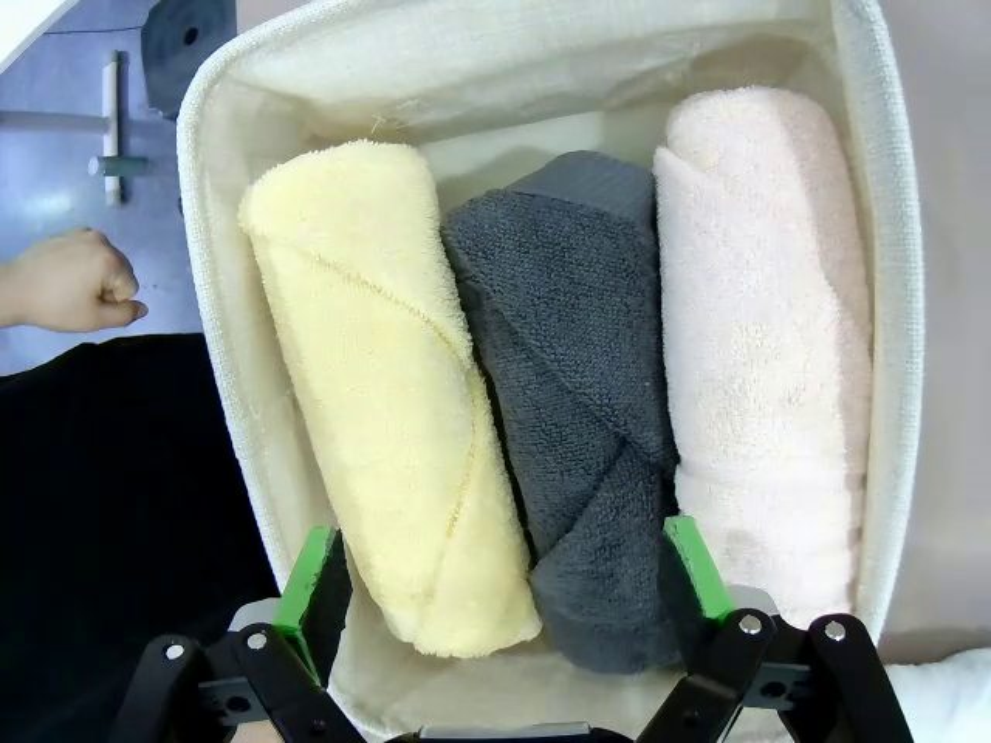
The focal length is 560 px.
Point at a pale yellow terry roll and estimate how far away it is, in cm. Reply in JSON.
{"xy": [338, 223], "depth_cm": 17.0}
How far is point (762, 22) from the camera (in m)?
0.13
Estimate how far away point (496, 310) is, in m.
0.20
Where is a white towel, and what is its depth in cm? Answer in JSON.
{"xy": [762, 248], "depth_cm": 14.5}
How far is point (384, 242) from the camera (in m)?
0.18
